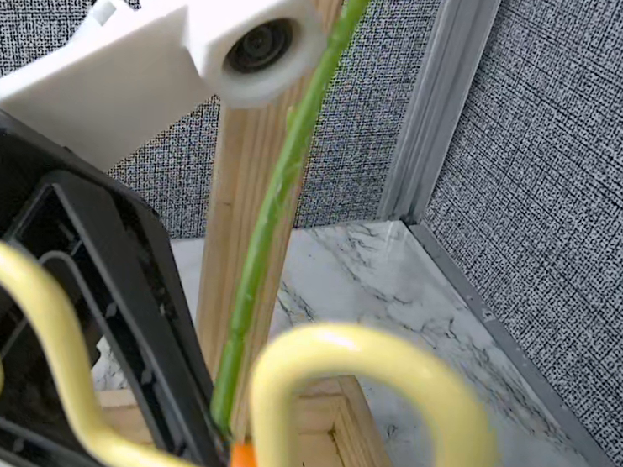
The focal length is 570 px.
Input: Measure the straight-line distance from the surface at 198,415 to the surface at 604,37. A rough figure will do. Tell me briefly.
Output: About 54 cm.
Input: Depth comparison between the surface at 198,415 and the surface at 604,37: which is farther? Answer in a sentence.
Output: I'd go with the surface at 604,37.
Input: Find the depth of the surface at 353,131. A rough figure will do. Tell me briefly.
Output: Looks like 69 cm.
